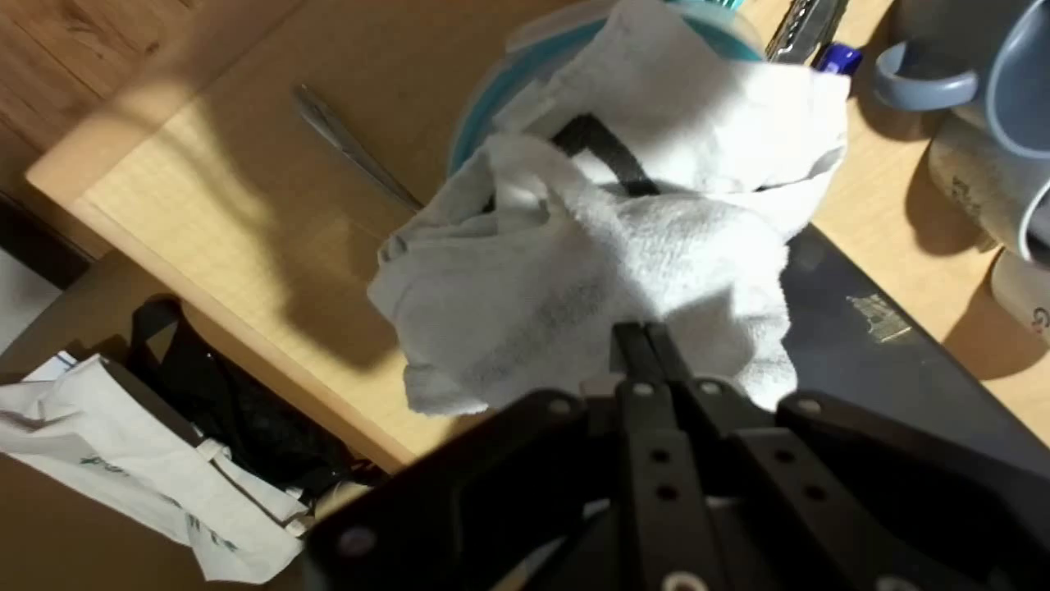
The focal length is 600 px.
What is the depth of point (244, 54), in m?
0.313
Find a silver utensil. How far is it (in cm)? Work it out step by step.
Location: (353, 148)
Endpoints: (293, 88), (403, 204)
Size in the image = √((403 − 293)² + (204 − 88)²) = 160 px
Real size ≈ 8.6 cm
Depth = focal length × real size / size in the image = 600 × 8.6 / 160 = 32.2 cm
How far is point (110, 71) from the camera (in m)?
1.121
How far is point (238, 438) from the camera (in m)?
0.851
